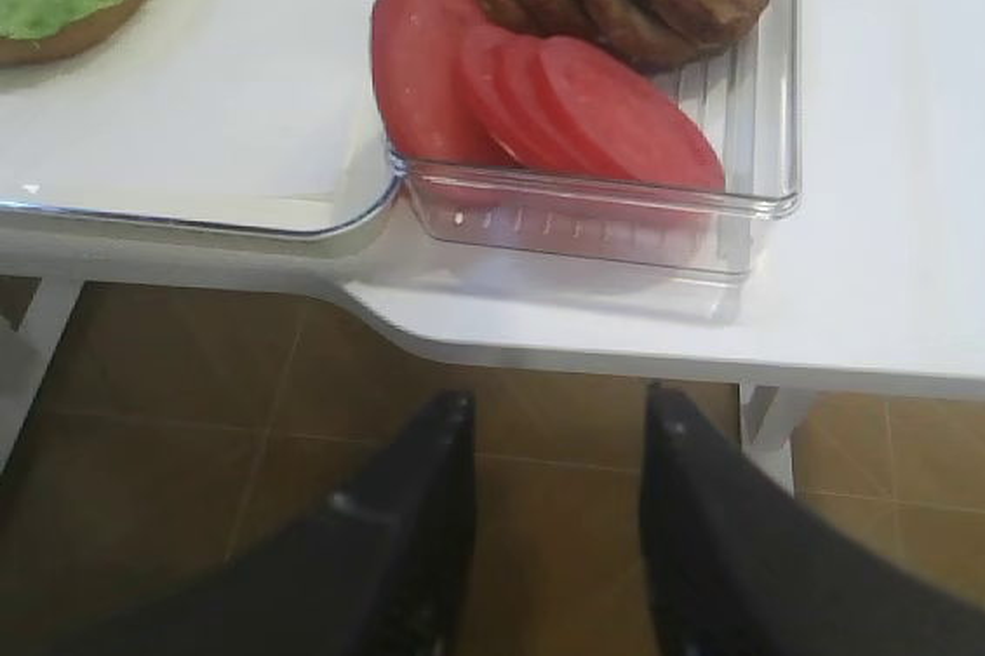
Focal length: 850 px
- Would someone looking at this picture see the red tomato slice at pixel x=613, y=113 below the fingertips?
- No
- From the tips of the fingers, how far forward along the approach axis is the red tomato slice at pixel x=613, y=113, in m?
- 0.190 m
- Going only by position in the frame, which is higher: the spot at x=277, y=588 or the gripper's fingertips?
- The gripper's fingertips
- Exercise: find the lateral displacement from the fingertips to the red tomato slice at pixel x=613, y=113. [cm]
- Right: 2.0 cm
